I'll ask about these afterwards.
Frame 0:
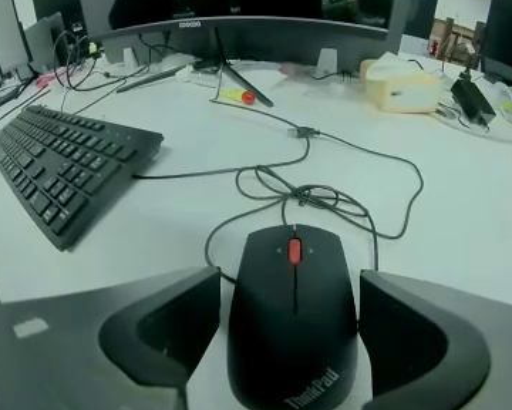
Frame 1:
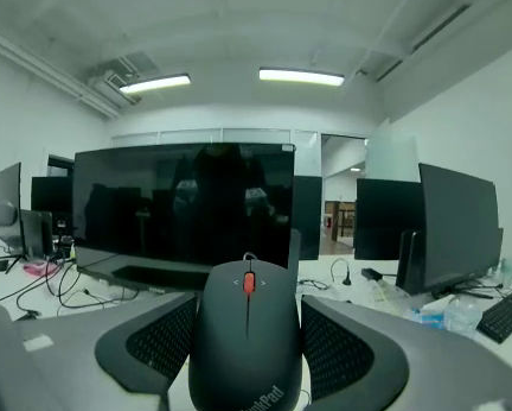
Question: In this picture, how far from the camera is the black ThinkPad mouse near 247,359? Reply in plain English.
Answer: Estimated at 6.4 cm.

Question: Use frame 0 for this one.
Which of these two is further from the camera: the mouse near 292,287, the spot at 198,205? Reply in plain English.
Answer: I'd go with the spot at 198,205.

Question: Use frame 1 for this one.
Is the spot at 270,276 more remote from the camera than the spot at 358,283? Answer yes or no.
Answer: no

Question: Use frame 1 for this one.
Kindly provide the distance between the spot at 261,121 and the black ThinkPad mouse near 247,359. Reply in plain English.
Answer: 319.0 cm or so.

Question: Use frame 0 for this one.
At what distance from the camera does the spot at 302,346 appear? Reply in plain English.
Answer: Roughly 8.7 cm.

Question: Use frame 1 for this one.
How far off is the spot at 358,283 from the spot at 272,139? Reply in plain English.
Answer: They're about 267.8 cm apart.

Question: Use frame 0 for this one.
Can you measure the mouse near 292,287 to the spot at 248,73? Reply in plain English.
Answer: They're about 37.2 cm apart.

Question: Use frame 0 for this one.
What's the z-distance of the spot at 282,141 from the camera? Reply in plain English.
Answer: The depth is 21.9 cm.

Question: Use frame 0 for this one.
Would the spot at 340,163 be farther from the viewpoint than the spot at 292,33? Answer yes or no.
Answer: no

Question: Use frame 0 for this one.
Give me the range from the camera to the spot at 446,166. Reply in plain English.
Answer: Somewhere near 17.8 cm.

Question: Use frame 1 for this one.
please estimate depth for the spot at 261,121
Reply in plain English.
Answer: Roughly 288.3 cm from the viewpoint.

